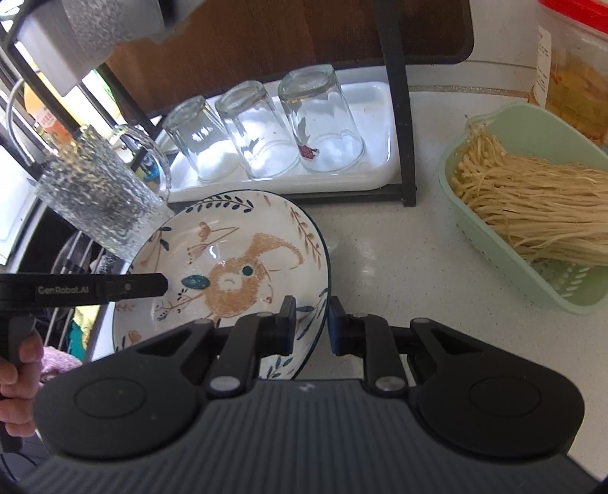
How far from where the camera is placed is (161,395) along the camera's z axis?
0.046m

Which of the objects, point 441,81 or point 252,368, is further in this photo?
point 441,81

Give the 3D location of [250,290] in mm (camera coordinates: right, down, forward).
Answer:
(-39, 40, 189)

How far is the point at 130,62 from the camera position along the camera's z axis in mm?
224

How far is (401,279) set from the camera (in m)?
0.188

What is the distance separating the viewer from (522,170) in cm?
13.1

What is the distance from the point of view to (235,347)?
7.1cm

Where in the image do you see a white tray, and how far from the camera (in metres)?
(380, 114), 0.260 metres

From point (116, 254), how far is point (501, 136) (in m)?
0.359

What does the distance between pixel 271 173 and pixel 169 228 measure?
4.36 inches

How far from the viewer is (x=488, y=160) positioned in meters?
0.151

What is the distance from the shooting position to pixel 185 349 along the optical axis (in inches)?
2.62

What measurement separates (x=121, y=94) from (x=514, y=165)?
379 mm

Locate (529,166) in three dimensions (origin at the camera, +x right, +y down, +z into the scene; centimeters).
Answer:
(13.5, -4.0, 12.8)

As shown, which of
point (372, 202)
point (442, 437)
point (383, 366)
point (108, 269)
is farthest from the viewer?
point (108, 269)

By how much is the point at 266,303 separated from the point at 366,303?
0.068 m

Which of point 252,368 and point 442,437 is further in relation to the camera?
point 252,368

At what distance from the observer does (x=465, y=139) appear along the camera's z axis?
0.510 feet
